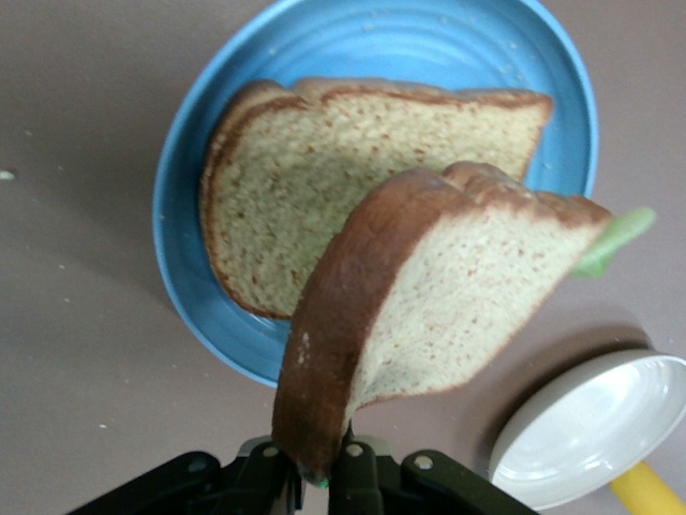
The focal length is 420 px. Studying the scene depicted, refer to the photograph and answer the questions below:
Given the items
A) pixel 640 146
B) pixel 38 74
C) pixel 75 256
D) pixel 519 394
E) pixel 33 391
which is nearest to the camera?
pixel 38 74

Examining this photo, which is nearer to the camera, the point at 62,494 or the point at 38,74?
the point at 38,74

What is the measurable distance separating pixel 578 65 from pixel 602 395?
1.037 feet

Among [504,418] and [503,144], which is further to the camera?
[504,418]

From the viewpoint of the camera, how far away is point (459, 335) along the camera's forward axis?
0.418 feet

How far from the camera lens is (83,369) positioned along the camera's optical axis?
0.205m

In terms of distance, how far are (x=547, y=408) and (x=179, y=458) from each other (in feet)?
0.931

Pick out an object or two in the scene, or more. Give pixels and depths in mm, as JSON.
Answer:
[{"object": "top slice", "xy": [450, 290], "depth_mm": 111}, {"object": "bottom slice", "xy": [354, 173], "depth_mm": 166}]

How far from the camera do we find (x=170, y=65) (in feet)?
0.489

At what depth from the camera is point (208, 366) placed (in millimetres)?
227

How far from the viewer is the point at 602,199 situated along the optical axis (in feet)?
0.803

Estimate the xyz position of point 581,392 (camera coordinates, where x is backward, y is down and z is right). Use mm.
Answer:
(-356, 112, 203)

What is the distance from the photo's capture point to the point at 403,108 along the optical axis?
16.1 cm

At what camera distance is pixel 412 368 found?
5.00 inches

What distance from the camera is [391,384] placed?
0.417 ft

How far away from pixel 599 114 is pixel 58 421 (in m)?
0.326

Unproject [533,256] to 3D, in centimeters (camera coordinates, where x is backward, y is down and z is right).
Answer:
(-12.0, -0.2, 5.4)

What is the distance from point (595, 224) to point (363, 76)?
99mm
